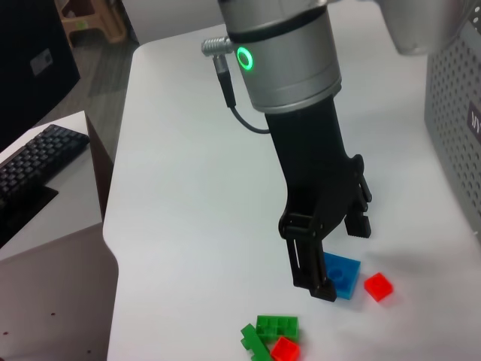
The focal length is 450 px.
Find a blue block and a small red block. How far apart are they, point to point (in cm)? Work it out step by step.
Blue block: pixel (343, 277), depth: about 36.3 cm
Small red block: pixel (377, 286), depth: about 35.3 cm
Offset in the image plane: about 2.4 cm
Depth offset = 36.3 - 35.3 = 1.0 cm
Distance = sqrt(offset in the image plane^2 + depth offset^2) = sqrt(2.4^2 + 1.0^2) = 2.6 cm
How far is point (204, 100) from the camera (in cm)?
59.3
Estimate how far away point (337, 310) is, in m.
0.35
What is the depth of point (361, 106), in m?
0.52
